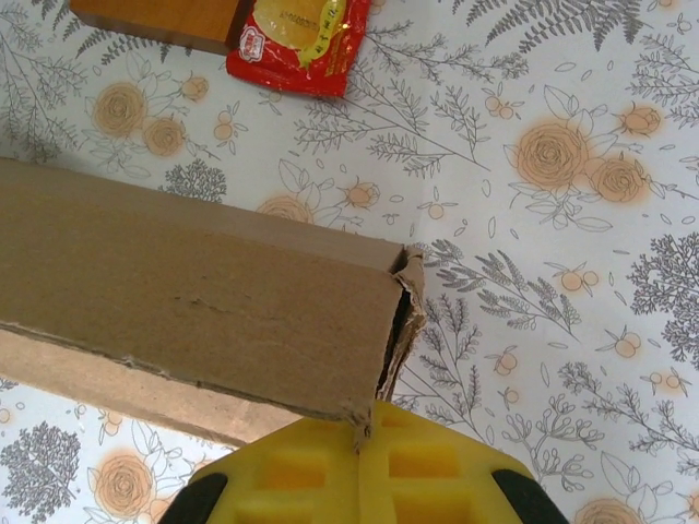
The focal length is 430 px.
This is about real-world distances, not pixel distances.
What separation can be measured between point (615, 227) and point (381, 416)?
0.231 m

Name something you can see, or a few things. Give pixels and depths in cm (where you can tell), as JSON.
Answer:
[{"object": "box", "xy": [186, 284]}, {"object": "red snack packet", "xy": [300, 38], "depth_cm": 26.9}]

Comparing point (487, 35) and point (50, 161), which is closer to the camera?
point (487, 35)

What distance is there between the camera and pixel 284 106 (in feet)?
0.929

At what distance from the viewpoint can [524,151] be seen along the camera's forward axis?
0.261 meters

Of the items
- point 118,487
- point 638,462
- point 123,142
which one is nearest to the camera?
point 638,462

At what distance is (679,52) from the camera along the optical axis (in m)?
0.256

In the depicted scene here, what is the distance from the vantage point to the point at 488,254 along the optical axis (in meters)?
0.258

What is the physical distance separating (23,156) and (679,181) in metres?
0.435

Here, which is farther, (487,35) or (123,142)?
(123,142)

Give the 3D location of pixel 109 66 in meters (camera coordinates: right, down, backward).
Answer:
(-0.174, -0.140, -0.302)

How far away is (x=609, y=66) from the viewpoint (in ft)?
0.854

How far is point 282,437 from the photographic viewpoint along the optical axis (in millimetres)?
75

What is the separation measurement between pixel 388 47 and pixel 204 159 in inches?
5.62

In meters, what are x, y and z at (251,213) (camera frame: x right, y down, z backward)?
(-0.063, -0.030, -0.265)

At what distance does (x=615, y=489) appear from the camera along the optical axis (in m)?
0.237

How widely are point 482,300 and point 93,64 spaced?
0.316 meters

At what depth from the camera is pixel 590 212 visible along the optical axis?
0.253 meters
